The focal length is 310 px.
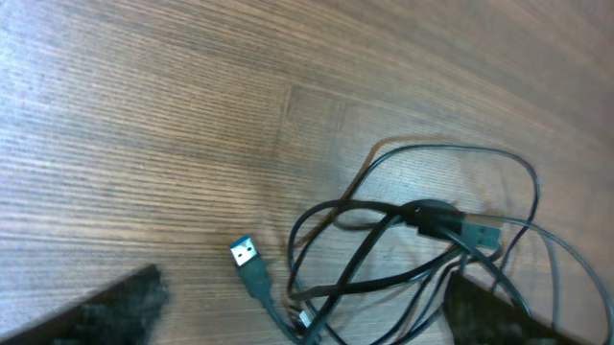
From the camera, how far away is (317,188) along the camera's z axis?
192mm

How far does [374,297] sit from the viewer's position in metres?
0.227

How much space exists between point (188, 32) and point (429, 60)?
158mm

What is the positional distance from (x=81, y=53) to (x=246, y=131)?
0.079 m

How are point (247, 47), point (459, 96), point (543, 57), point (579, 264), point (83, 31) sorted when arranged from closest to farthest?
point (83, 31) < point (247, 47) < point (459, 96) < point (543, 57) < point (579, 264)

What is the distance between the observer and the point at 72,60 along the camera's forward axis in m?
0.132

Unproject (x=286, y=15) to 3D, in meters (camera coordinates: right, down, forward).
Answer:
(-0.012, -0.086, 0.168)

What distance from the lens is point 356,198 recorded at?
0.206 m

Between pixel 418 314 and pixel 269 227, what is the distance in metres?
0.156

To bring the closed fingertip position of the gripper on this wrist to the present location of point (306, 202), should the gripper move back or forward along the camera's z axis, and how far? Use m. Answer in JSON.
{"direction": "forward", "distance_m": 0.095}

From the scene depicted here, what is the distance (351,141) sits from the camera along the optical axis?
0.198 meters

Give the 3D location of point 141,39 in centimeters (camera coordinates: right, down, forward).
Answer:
(-7.6, -6.1, 14.1)

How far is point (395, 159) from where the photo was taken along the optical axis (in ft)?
0.708

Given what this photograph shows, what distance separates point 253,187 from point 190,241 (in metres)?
0.044

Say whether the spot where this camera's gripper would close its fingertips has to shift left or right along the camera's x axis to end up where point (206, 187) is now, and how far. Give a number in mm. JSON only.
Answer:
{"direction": "left", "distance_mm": 52}

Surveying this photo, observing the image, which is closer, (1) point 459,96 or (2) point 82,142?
(2) point 82,142

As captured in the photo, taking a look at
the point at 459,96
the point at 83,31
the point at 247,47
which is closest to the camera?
the point at 83,31

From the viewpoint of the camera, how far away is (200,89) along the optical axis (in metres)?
0.155

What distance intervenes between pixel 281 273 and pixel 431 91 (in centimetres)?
16.1

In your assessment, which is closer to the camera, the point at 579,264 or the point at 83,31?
the point at 83,31

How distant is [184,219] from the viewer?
0.161 meters

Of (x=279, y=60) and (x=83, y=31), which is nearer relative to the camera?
(x=83, y=31)

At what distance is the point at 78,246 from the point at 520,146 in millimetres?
330

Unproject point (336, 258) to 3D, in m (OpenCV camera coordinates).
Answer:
(0.019, 0.056, 0.206)

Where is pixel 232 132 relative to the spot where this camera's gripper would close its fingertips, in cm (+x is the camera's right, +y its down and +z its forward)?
(-3.9, -5.5, 7.0)

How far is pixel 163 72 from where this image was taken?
147mm

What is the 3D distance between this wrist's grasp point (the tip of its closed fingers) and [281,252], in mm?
95
